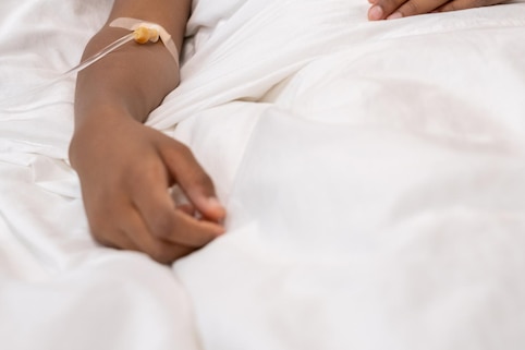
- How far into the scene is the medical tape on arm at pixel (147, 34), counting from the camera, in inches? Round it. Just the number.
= 51
